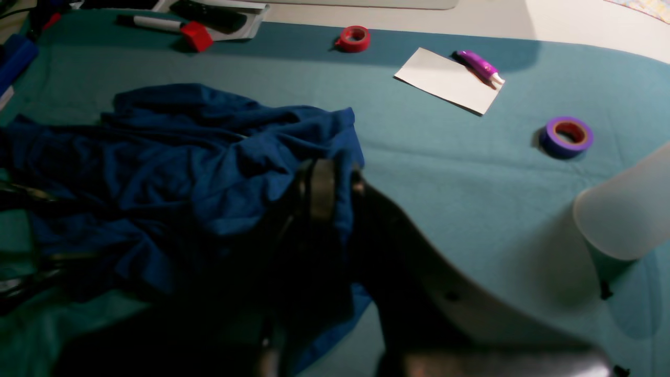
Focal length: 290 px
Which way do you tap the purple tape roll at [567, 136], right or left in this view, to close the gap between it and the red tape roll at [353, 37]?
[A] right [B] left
[B] left

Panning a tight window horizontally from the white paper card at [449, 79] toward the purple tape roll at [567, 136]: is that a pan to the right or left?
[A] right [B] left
[A] right

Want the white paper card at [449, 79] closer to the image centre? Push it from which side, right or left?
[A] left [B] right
[B] right

